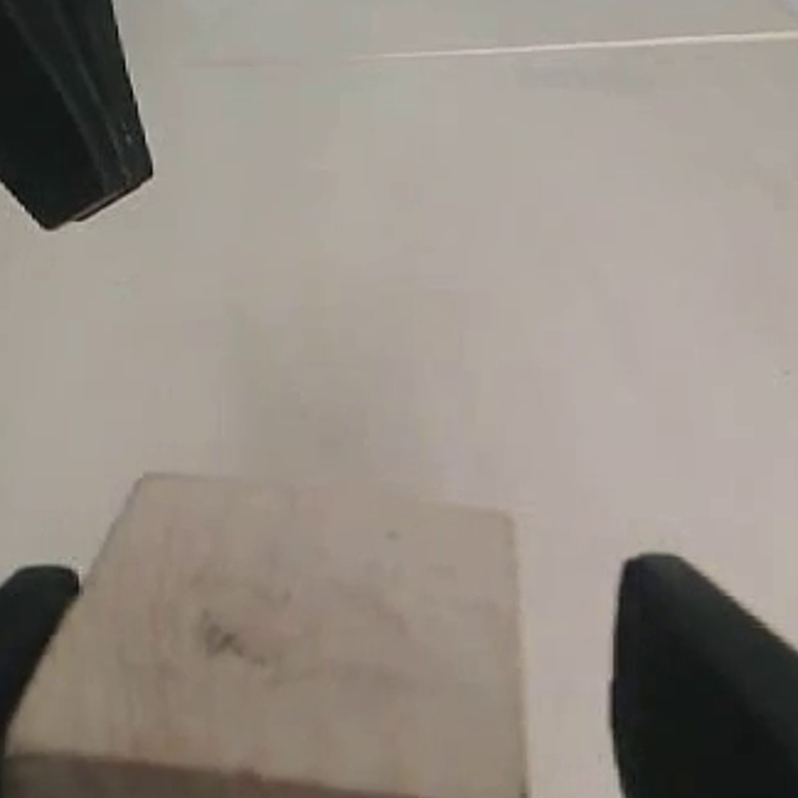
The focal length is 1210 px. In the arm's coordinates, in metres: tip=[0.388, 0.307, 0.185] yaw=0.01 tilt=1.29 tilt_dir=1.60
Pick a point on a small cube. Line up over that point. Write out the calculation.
Small cube: at (294, 658)
Going straight down, the gripper lands at: (351, 653)
Error right in the image ≈ -0.004 m
Error up in the image ≈ -0.014 m
Image right, in the arm's axes = (cos(yaw), sin(yaw)) = (cos(0.01), sin(0.01)) = (1.000, 0.010)
Image up, in the arm's axes = (-sin(yaw), cos(yaw)) = (-0.010, 1.000)
Move = error right × image right + error up × image up = -0.004 × (1.000, 0.010) + (-0.014) × (-0.010, 1.000) = (-0.004, -0.014) m
Goal = tip + move = (0.388, 0.307) + (-0.004, -0.014) = (0.384, 0.293) m
Length of the move = √((-0.004)² + (-0.014)²) = 0.015 m
Lined up before the move (within 0.02 m)? 0.015 < 0.02, so yes
